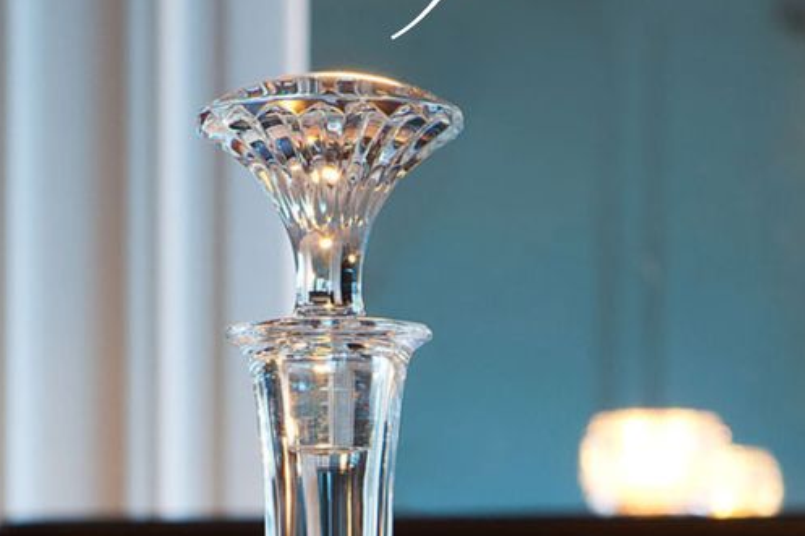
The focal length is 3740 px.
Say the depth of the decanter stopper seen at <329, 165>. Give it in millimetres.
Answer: 947
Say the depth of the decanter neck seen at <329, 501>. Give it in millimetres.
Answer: 942
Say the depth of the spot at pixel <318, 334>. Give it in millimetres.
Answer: 936
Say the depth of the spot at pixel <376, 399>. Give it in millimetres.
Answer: 941
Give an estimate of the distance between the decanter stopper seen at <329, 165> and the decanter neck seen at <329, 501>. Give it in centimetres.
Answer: 8.6
